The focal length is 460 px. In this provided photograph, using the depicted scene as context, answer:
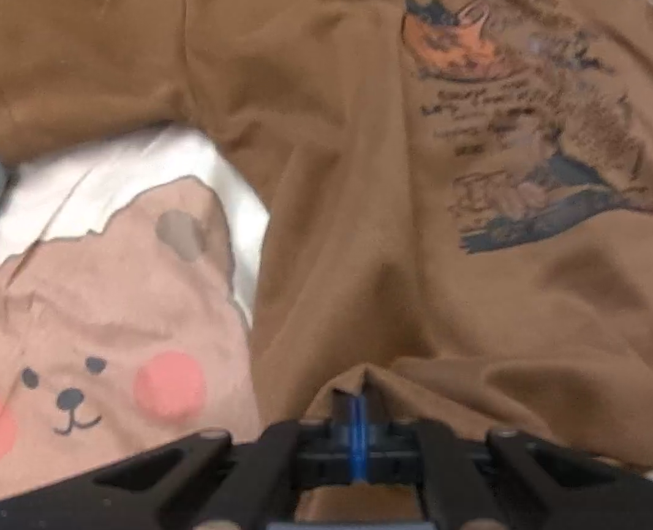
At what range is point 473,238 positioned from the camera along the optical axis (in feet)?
0.758

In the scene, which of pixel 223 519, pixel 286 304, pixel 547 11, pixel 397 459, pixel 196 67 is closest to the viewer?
pixel 223 519

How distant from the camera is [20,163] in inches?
8.82

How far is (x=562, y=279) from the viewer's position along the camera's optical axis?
0.227m

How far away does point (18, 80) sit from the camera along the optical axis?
0.689 feet

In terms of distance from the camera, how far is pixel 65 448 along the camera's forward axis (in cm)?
18.2

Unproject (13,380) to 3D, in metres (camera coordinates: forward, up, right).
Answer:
(0.188, -0.057, -0.163)

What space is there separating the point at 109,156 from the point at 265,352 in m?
0.142

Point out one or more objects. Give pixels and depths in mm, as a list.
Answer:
- brown T-shirt (356, 136): 241 mm

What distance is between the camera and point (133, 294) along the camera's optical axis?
210mm

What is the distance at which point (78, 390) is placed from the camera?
0.192m

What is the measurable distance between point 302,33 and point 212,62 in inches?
2.31

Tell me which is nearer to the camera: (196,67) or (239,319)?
(239,319)

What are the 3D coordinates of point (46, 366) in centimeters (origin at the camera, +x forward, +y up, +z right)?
(19.3, -4.8, -14.2)

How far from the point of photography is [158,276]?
0.215 metres

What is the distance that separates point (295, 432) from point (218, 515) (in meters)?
0.037

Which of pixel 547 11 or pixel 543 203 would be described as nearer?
pixel 543 203

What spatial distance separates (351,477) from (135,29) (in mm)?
285
